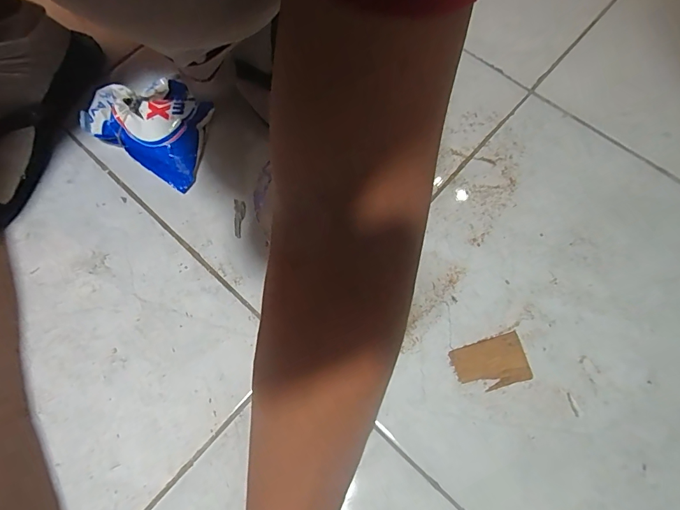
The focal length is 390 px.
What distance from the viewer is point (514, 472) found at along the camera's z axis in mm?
325

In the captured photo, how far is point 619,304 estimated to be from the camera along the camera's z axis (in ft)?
1.194

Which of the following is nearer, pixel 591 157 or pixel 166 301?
pixel 166 301

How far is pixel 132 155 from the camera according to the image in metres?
0.413

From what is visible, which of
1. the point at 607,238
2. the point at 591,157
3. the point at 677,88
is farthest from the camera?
the point at 677,88

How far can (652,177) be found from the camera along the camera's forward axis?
410 mm

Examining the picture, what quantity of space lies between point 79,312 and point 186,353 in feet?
0.377

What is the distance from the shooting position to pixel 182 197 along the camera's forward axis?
417 mm

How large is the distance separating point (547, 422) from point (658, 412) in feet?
0.308

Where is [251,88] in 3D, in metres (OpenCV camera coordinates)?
(-0.094, -0.177, 0.417)

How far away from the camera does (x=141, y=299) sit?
1.250 feet

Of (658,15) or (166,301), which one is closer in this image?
(166,301)

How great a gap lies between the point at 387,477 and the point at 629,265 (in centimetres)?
30.0

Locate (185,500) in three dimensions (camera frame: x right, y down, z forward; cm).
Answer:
(-12.8, 20.3, 32.4)

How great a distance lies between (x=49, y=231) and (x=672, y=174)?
2.155 ft

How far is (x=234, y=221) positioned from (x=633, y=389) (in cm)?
40.1

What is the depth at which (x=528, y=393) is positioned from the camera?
34.6cm

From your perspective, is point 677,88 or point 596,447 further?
point 677,88

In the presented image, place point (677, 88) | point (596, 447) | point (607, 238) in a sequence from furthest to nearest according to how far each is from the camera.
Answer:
point (677, 88) → point (607, 238) → point (596, 447)

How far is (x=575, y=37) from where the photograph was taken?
0.478 metres

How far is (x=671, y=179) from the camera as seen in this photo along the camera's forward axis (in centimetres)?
41.2

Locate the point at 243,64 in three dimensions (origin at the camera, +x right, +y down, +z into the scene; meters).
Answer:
(-0.099, -0.196, 0.401)

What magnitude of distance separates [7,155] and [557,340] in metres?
0.560
